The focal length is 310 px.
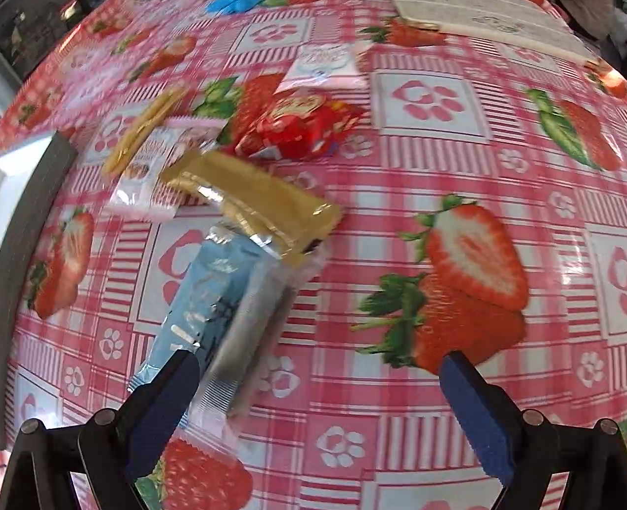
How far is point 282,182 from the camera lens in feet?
0.46

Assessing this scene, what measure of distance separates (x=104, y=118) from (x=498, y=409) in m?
0.35

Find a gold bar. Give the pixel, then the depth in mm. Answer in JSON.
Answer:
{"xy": [256, 201], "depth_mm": 139}

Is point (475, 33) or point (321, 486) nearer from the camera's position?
point (321, 486)

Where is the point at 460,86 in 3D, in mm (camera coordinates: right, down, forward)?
(103, -120, 175)

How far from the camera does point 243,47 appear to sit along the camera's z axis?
0.758 feet

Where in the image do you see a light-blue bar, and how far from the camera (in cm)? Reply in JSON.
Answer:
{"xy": [202, 305], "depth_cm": 12.3}

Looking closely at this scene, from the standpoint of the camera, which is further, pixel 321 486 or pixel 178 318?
pixel 178 318

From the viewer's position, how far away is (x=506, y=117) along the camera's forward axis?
0.16 metres

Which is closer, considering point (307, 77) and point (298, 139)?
point (298, 139)

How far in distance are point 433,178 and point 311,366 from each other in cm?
11.0

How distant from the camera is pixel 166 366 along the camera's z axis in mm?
86

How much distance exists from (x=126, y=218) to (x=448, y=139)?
0.20 metres

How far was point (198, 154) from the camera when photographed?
15.5cm

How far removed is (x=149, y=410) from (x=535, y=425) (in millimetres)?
104

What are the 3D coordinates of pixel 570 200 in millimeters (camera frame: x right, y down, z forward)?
(152, -34, 131)

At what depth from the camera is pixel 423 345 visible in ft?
0.38

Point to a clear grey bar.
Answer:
(251, 339)

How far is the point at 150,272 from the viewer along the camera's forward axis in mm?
149

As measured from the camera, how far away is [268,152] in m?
0.16
